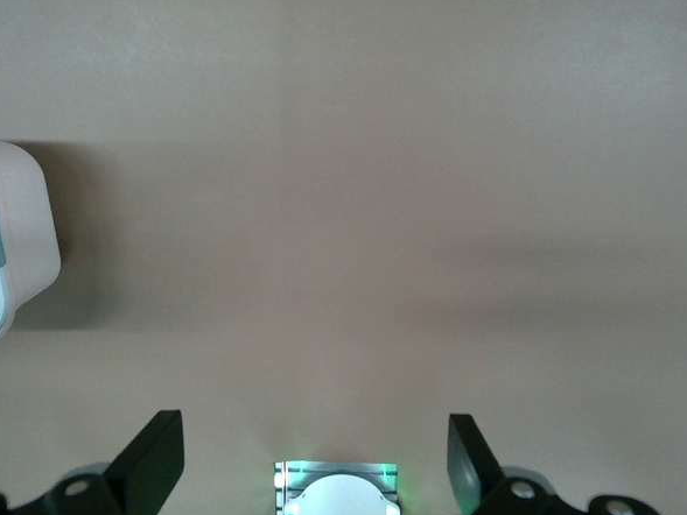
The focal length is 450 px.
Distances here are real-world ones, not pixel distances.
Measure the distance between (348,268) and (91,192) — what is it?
35.6cm

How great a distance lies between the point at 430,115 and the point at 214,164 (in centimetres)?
28.4

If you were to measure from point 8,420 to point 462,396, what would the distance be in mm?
703

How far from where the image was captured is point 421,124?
0.567 meters

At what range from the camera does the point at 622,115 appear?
558mm

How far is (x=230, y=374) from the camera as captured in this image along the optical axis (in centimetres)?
67.4

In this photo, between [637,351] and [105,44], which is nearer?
[105,44]

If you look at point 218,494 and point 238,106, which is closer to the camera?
point 238,106

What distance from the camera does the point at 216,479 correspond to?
2.394 feet

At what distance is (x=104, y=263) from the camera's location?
2.061ft

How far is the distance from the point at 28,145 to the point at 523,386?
761 mm

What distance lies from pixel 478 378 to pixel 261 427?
1.116 feet

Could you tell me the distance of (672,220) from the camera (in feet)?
1.952

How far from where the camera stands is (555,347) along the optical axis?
0.651 meters

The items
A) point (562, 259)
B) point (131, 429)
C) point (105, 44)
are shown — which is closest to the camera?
point (105, 44)

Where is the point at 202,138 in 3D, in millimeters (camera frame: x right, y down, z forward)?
(-180, -153, 577)

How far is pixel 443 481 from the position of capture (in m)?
0.723

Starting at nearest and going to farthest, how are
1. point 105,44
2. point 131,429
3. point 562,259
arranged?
point 105,44, point 562,259, point 131,429

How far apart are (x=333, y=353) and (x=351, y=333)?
0.042 metres

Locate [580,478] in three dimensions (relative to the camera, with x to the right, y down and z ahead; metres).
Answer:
(0.383, 0.358, 0.716)

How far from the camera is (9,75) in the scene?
56.0 centimetres

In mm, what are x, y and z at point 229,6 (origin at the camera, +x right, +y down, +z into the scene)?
(-135, -298, 533)

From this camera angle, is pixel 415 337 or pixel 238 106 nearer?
pixel 238 106
